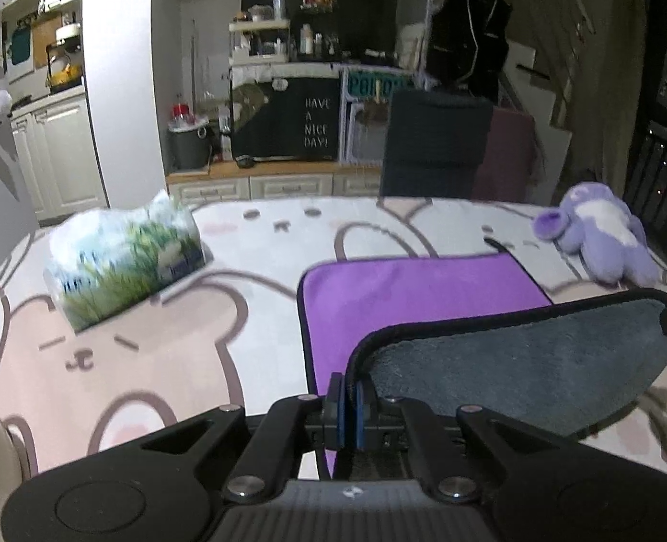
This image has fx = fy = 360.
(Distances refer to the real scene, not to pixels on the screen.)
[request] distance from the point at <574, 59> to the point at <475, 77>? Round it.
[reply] Around 0.81 m
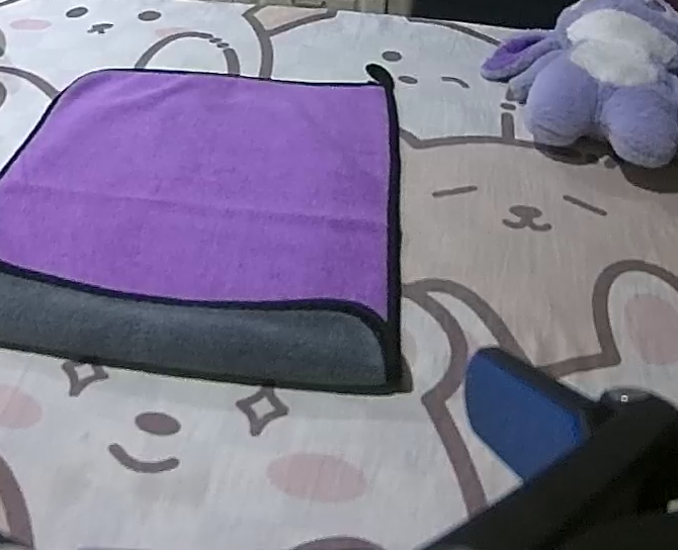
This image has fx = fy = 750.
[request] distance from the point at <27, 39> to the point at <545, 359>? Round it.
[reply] Around 0.59 m
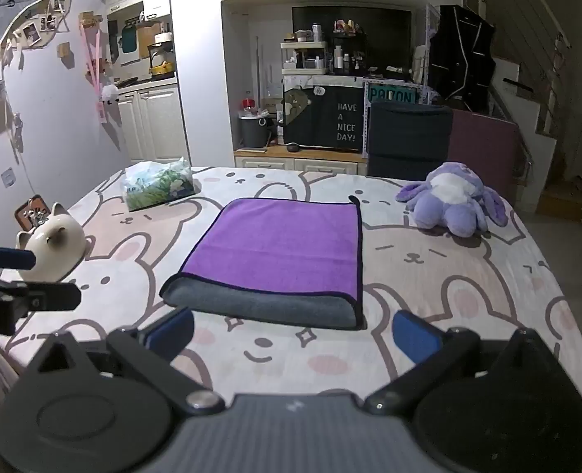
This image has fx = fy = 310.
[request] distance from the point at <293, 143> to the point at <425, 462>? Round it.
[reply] Around 2.46 m
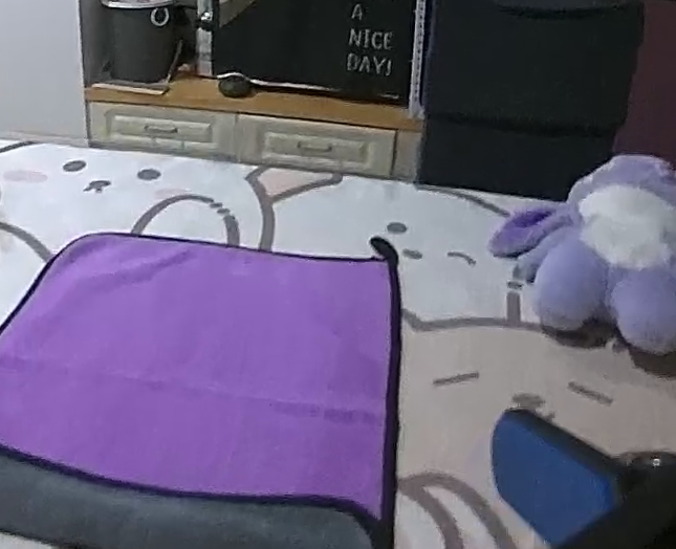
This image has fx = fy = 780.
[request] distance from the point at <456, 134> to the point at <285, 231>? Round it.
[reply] Around 0.77 m
